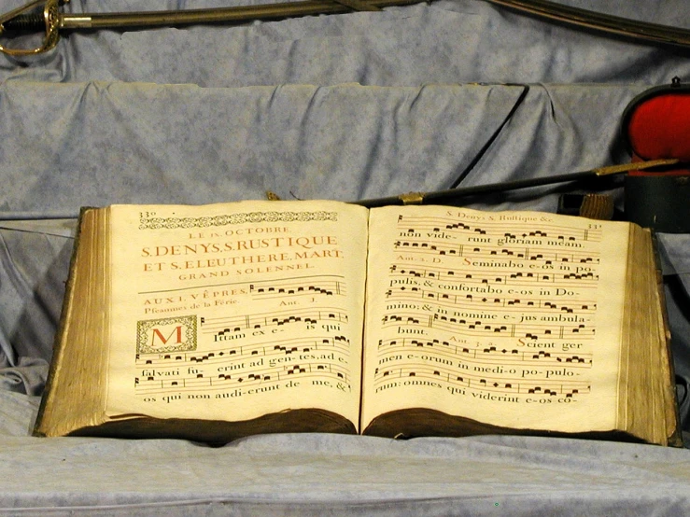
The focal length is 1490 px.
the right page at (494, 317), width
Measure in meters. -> 0.29 m
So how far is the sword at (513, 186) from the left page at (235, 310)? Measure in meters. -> 0.45 m
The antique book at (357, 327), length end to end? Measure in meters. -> 0.68 m
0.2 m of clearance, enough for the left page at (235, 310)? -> no
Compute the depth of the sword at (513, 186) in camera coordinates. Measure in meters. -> 1.94 m
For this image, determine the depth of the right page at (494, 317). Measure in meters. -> 1.70 m
